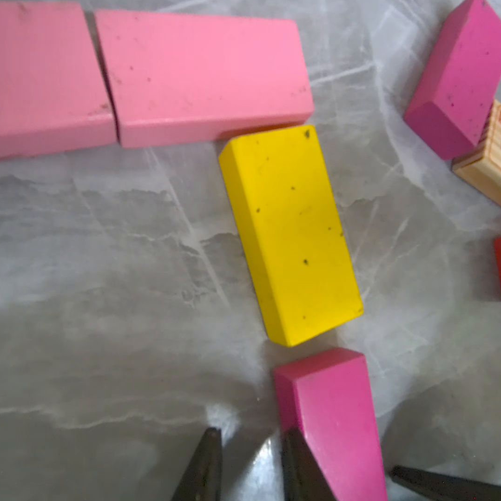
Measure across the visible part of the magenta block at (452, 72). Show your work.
Actual span ≈ 3.1 cm
Edges: (427, 62), (495, 91)
Span in the image = sqrt((495 - 427)^2 + (91 - 62)^2) = 74 px
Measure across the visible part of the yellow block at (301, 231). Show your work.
Actual span ≈ 3.2 cm
Edges: (243, 247), (339, 221)
Span in the image = sqrt((339 - 243)^2 + (247 - 221)^2) = 99 px
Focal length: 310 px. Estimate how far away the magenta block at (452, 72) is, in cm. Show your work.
Depth = focal length * actual span / span in the image = 310 * 3.1 / 74 = 13.0 cm
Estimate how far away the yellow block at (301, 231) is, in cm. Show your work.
Depth = focal length * actual span / span in the image = 310 * 3.2 / 99 = 10.0 cm
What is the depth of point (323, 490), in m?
0.069
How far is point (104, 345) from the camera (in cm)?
8.9
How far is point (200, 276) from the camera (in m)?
0.100
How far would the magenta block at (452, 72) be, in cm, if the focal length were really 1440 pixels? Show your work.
Depth = focal length * actual span / span in the image = 1440 * 3.1 / 74 = 60.3 cm
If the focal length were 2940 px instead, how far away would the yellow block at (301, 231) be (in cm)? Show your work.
Depth = focal length * actual span / span in the image = 2940 * 3.2 / 99 = 95.0 cm
